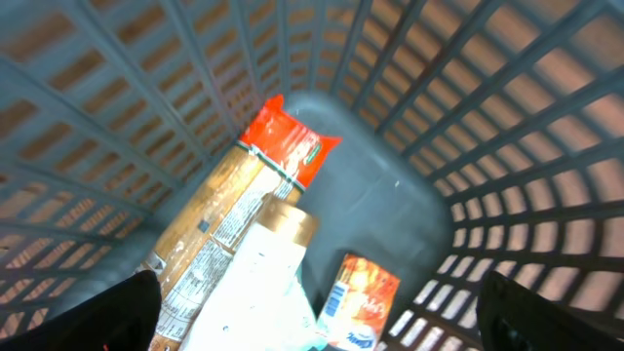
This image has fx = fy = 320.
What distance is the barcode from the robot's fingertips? Approximately 18.8 centimeters
